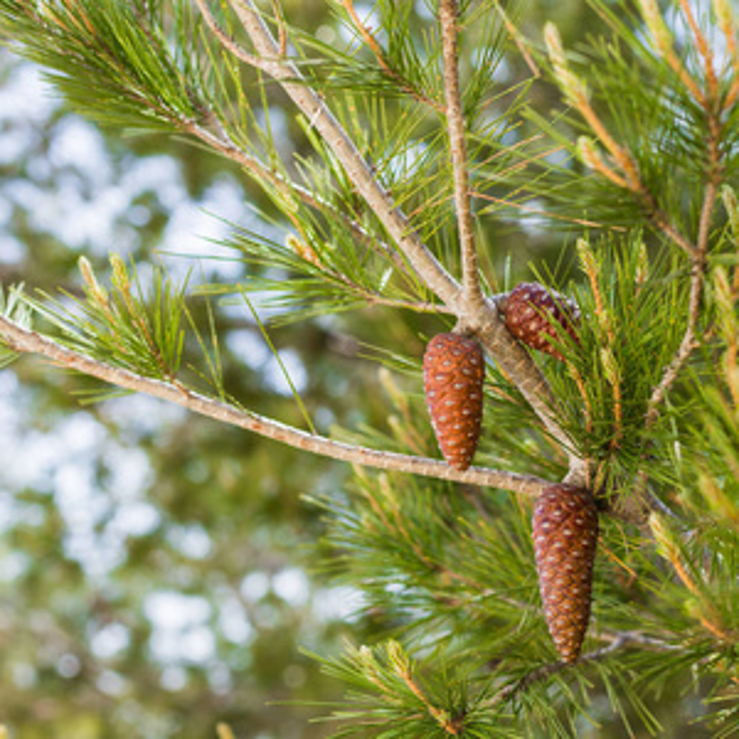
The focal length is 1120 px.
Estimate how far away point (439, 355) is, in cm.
56.0
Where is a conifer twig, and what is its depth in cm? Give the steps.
Location: (609, 141)
Edge pixels: (545, 28), (690, 254)
Size in the image = sqrt((690 - 545)**2 + (254 - 28)**2) = 269 px
Real size ~ 11.0 cm
Distance from the camera = focal length * real size / size in the image = 1120 * 11.0 / 269 = 45.8 cm
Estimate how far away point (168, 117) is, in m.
0.622
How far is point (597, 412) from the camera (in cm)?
57.1
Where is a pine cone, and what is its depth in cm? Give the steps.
Location: (565, 562)
Edge pixels: (565, 486), (570, 663)
Size in the image = sqrt((570 - 565)**2 + (663 - 486)**2) = 177 px
Real size ~ 8.9 cm
Distance from the camera = focal length * real size / size in the image = 1120 * 8.9 / 177 = 56.3 cm
